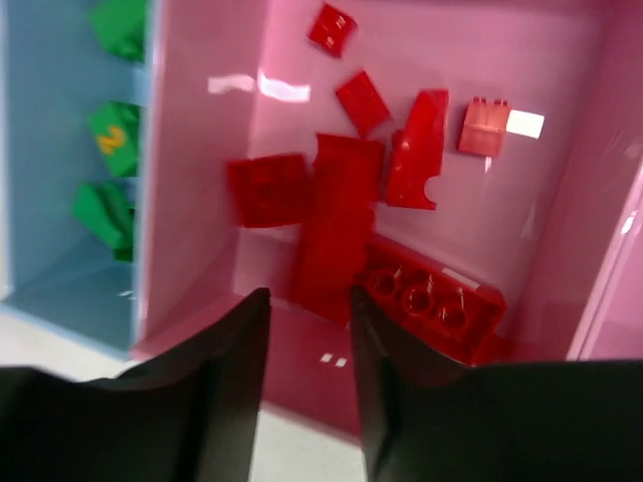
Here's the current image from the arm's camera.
**Question:** Who's farther from the camera here, pixel (125, 317) or pixel (528, 318)?
a) pixel (125, 317)
b) pixel (528, 318)
**Answer:** a

**Question:** Which object, pixel (151, 209) or pixel (90, 289), has more distance to the camera?
a) pixel (151, 209)
b) pixel (90, 289)
**Answer:** b

**Question:** At what distance from the camera does pixel (329, 390) appear?
a) 8.7 centimetres
b) 15.6 centimetres
**Answer:** b

